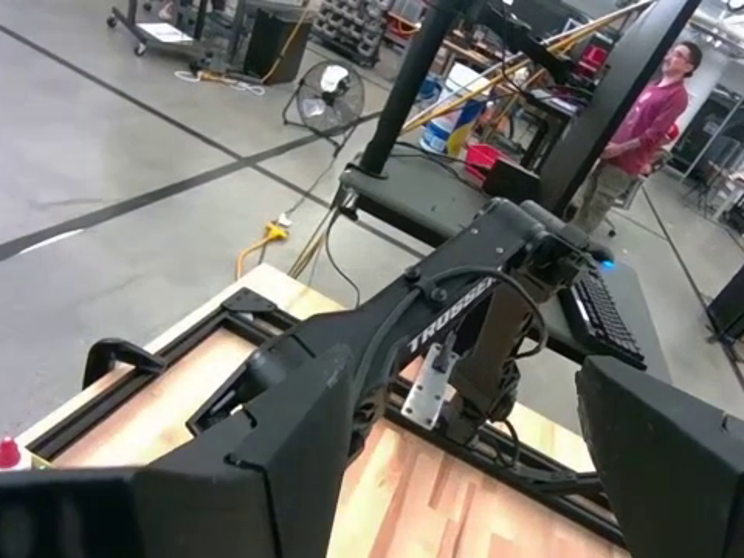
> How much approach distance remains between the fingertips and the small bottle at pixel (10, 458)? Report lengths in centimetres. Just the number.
20.3
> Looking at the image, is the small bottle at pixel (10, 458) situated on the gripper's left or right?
left
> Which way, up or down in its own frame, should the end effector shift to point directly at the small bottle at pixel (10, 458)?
down
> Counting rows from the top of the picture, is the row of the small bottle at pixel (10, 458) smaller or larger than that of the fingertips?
larger
